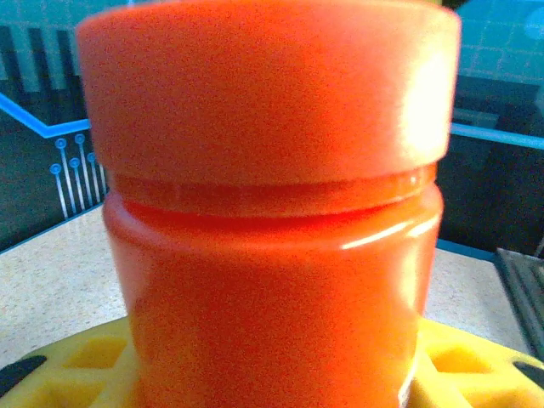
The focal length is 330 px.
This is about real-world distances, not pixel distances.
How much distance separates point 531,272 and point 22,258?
2.648 feet

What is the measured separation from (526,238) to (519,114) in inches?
8.93

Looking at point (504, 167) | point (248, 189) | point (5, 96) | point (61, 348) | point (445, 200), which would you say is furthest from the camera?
point (445, 200)

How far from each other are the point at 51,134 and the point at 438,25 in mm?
623

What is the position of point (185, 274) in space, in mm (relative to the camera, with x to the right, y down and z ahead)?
(-11, 9, 43)

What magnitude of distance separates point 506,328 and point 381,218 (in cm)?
51.9

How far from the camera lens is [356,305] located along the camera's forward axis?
45 millimetres

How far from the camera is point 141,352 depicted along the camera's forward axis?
5.4cm

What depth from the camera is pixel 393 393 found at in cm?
5.5

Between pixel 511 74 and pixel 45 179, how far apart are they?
0.77 m

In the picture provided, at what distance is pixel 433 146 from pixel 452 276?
56.6cm

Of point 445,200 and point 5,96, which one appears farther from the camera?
point 445,200

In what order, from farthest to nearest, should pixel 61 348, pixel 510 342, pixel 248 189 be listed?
pixel 510 342, pixel 61 348, pixel 248 189

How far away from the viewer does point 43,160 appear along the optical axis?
52.7 cm

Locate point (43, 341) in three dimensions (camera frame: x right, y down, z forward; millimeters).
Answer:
(-245, 148, 352)

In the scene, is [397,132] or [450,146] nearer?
[397,132]

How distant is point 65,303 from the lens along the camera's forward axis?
40.3cm

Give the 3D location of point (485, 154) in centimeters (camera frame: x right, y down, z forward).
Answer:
(37.3, -8.6, 57.1)

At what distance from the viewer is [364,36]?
3.7cm

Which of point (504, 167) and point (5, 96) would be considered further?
point (504, 167)

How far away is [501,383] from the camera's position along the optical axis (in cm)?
5.5

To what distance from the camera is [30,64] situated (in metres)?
0.47

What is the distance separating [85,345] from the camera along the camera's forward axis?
0.07 m
